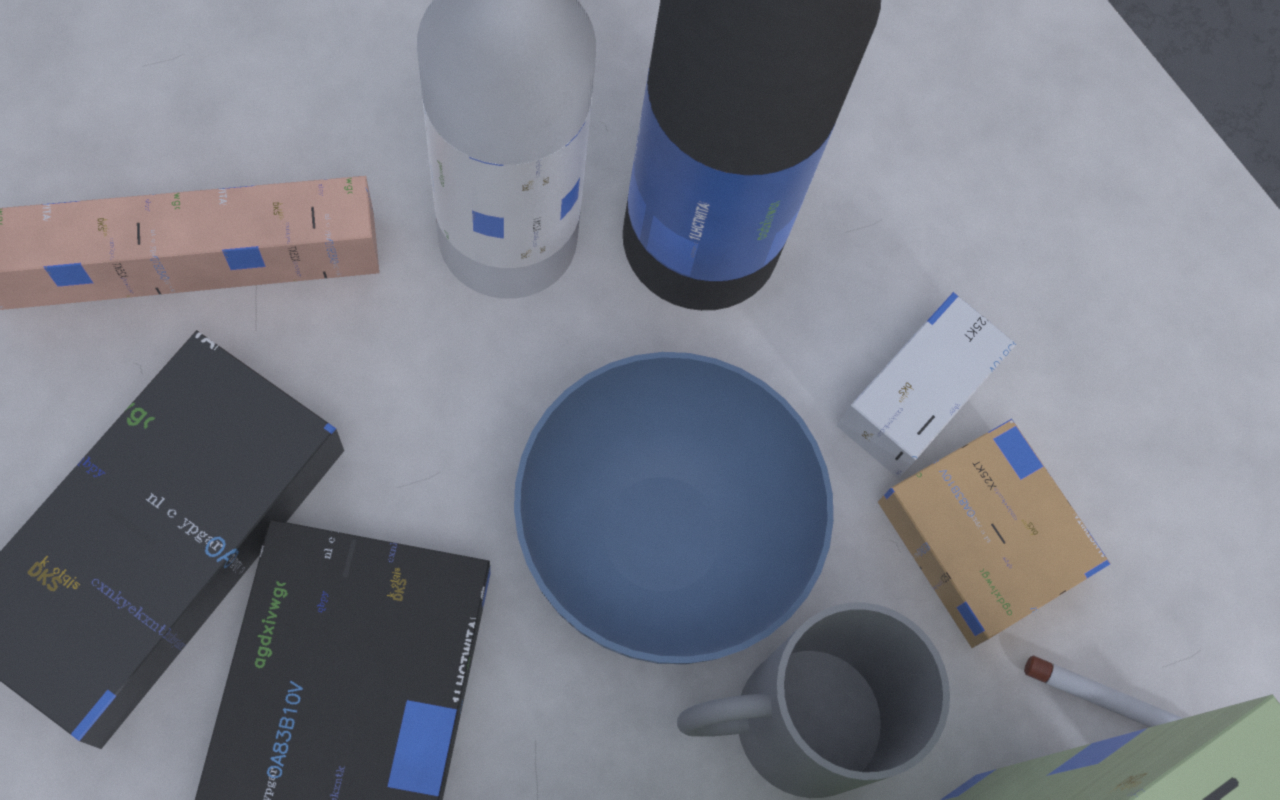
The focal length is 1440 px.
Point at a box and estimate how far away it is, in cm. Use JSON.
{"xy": [151, 536], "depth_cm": 67.8}
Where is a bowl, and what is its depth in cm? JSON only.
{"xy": [673, 508], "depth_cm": 74.0}
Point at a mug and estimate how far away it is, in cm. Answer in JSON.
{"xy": [837, 703], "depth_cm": 71.4}
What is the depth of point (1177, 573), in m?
0.756
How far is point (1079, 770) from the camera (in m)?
0.525
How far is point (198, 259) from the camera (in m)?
0.726
